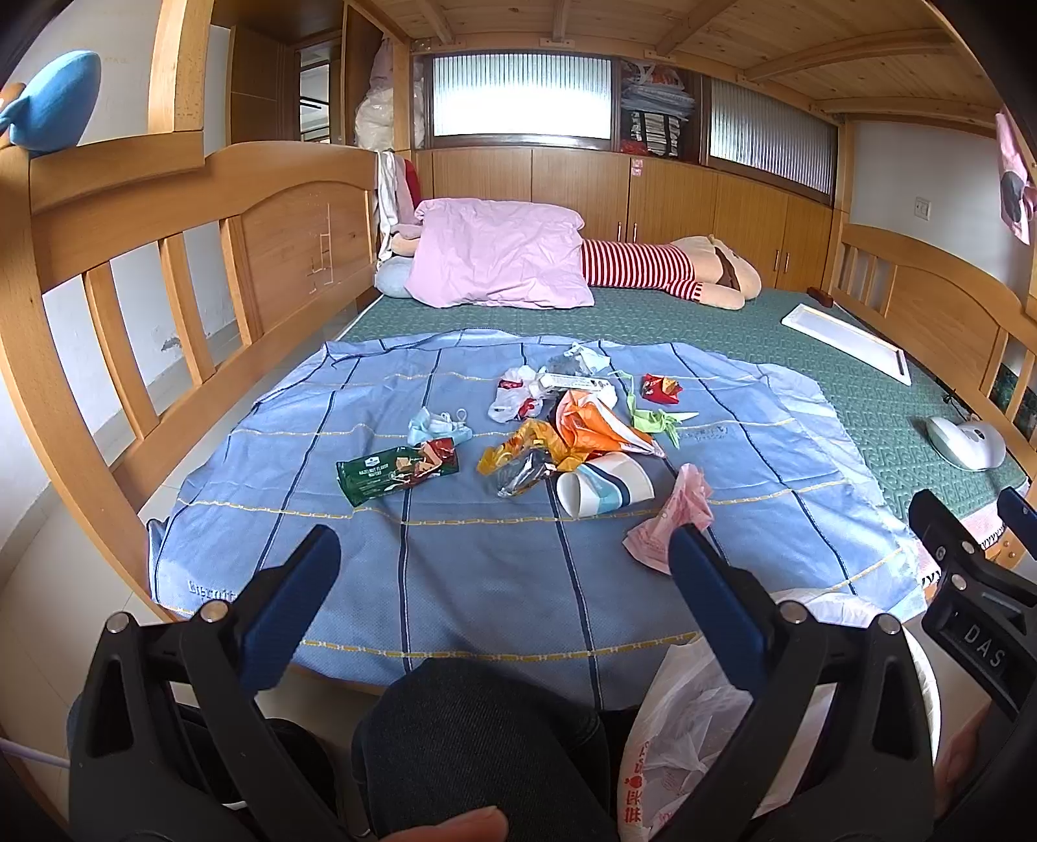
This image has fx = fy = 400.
Q: After mirroring the image left-to-right, would the striped plush toy sit to the left or right of the green wafer wrapper seen at (x=396, y=477)? Return JSON.
A: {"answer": "left"}
Q: Treating the image as a 2D array with row 0 at the bottom, is the striped plush toy in a higher-numbered row than the face mask? Return JSON.
A: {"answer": "yes"}
Q: Does moving the striped plush toy a short way to the left in the image take it farther from the green wafer wrapper seen at (x=396, y=477)? Return JSON.
A: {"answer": "no"}
Q: If I nudge the face mask away from the paper cup, which way does it travel in the photo, right or left? Return JSON.
A: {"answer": "left"}
